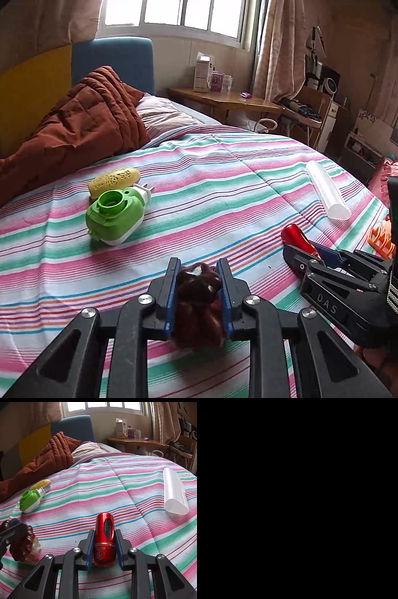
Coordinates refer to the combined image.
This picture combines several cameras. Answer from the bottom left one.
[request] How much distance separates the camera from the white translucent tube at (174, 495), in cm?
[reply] Maybe 12.7 centimetres.
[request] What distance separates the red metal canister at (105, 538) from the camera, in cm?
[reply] I'd estimate 9.9 centimetres.
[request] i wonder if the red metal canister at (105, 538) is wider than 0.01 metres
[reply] Yes.
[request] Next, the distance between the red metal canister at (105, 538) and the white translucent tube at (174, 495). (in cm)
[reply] Roughly 13.5 centimetres.
